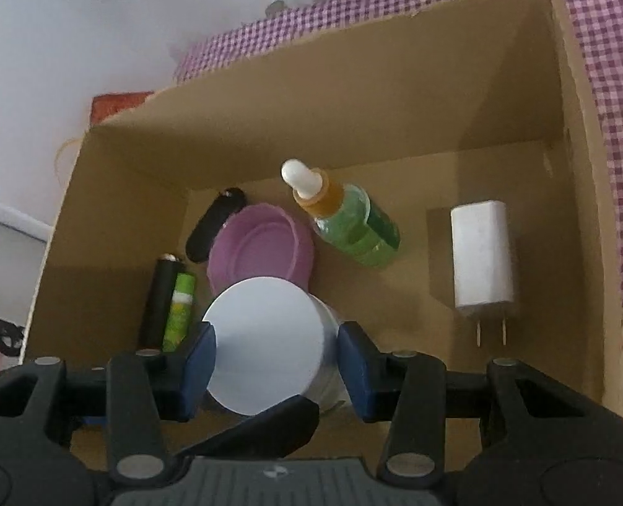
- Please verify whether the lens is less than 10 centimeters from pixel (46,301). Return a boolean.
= false
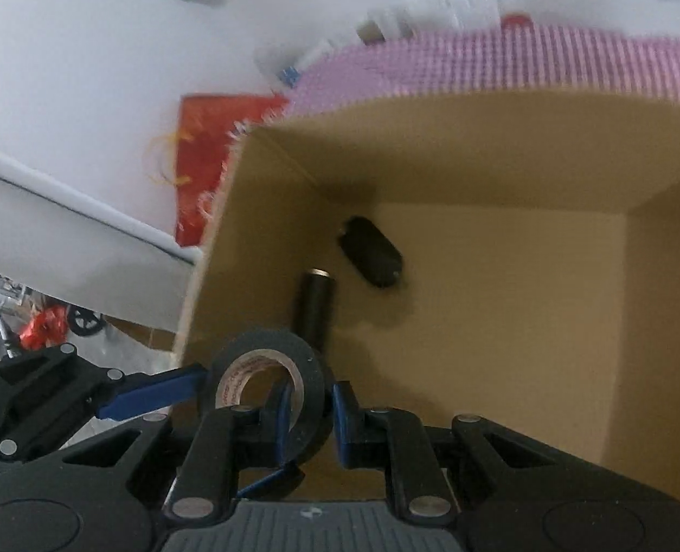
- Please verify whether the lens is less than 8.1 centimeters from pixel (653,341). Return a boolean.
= false
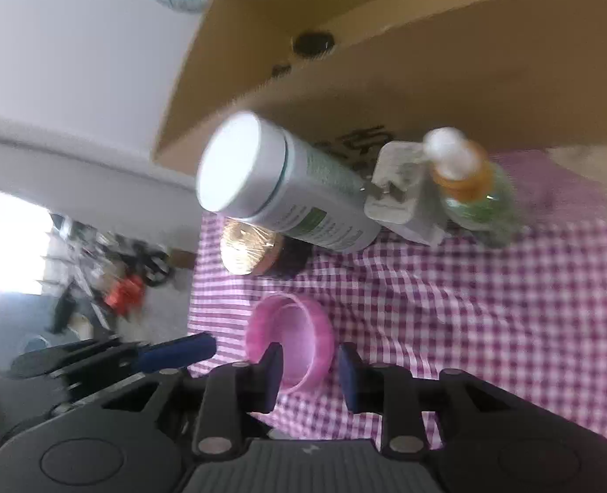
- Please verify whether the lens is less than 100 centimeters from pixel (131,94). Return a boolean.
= true
